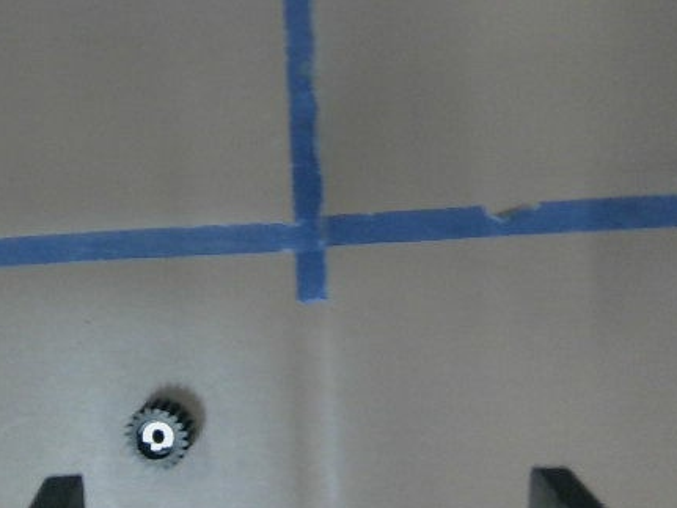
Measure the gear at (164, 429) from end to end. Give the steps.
Actual size ≈ 2.3 cm
Edge pixels: (139, 455), (184, 409)
Apparent size = √((184 - 139)² + (455 - 409)²) = 64 px
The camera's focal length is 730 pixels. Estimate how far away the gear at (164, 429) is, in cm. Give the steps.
Depth = focal length × actual size / apparent size = 730 × 2.3 / 64 = 26.2 cm
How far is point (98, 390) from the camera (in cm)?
25.1
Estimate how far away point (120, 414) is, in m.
0.251
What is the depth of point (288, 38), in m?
0.234
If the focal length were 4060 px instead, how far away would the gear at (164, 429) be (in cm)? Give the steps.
Depth = focal length × actual size / apparent size = 4060 × 2.3 / 64 = 145.9 cm
